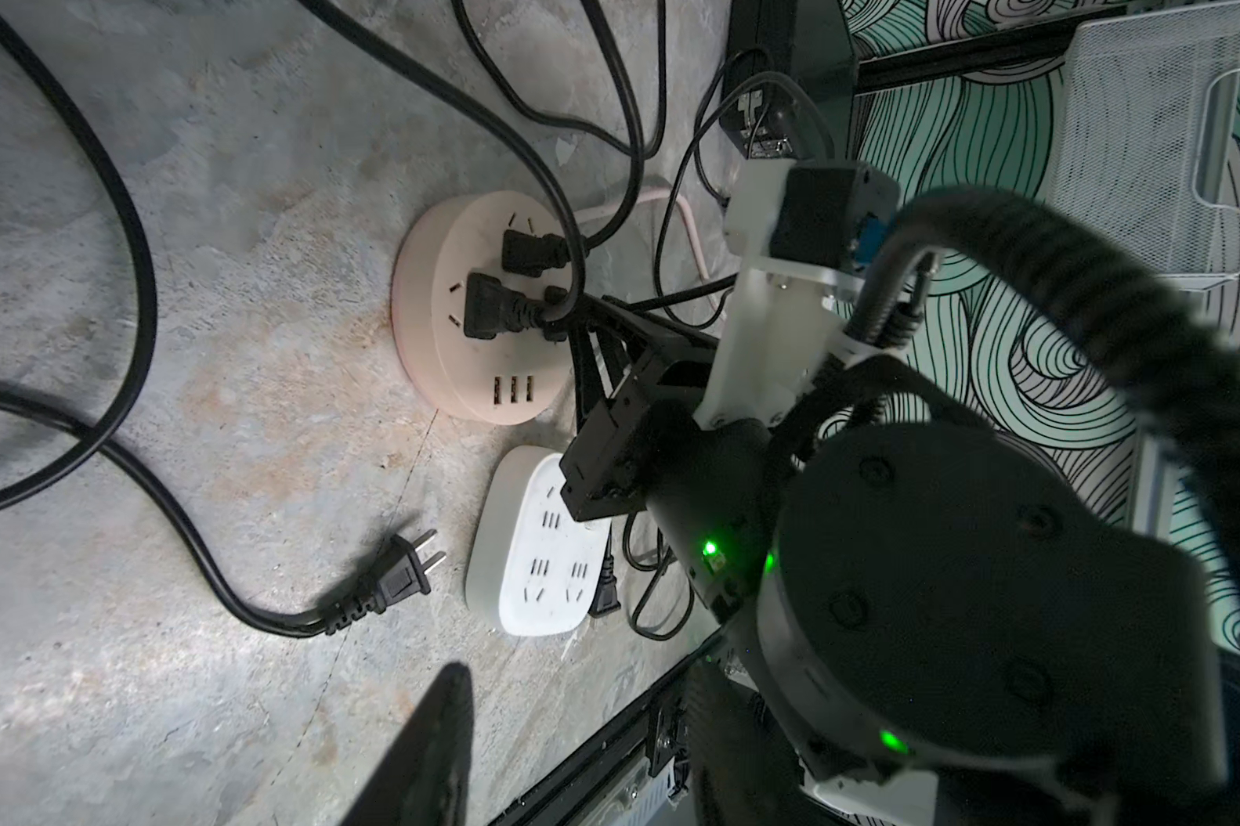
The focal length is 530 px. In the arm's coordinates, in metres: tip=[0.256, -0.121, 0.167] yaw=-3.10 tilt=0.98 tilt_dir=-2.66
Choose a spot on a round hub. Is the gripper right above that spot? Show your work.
Round hub: at (428, 261)
Spot straight below the gripper: (221, 502)
Gap right in the image ≈ 0.078 m
Gap up in the image ≈ 0.085 m
Image right, in the arm's axes = (cos(yaw), sin(yaw)) = (cos(-3.10), sin(-3.10)) = (-0.999, -0.042)
Image up, in the arm's axes = (-sin(yaw), cos(yaw)) = (0.042, -0.999)
Move = gap right × image right + gap up × image up = 0.078 × (-0.999, -0.042) + 0.085 × (0.042, -0.999) = (-0.074, -0.088) m
New position = tip + move = (0.256, -0.121) + (-0.074, -0.088) = (0.182, -0.209) m
Length of the move = √((-0.074)² + (-0.088)²) = 0.115 m
Lined up (within 0.02 m)? 0.115 ≥ 0.02, so no
